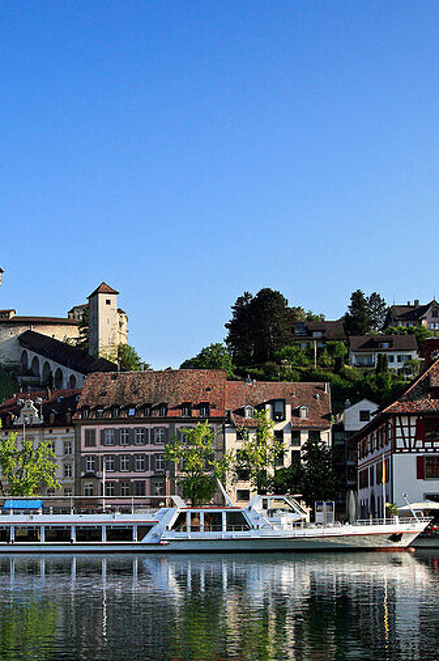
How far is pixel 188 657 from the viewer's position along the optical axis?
26.7 metres

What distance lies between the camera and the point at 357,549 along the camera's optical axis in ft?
258

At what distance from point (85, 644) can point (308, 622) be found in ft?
27.8

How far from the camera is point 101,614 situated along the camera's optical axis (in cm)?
3803

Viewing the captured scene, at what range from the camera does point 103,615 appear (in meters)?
37.5

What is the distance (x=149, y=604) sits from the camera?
41878mm

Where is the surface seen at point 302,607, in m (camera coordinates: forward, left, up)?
(39.72, -2.94, -9.87)

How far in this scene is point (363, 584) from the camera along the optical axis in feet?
170

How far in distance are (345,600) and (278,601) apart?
2.62 metres

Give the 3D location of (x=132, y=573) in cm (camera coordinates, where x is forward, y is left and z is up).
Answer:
(6174, 479, -1359)

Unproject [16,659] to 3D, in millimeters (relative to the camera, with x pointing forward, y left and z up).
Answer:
(26397, 4871, -7934)

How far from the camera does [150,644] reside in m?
29.3

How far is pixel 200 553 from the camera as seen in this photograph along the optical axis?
7813 centimetres

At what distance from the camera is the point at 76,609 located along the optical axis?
40073 mm
